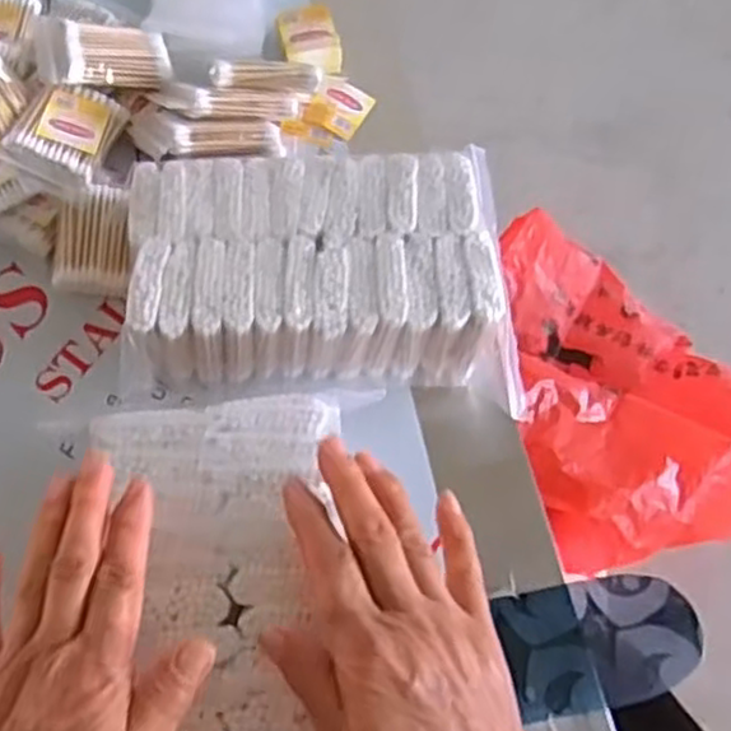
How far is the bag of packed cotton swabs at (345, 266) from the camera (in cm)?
51.2
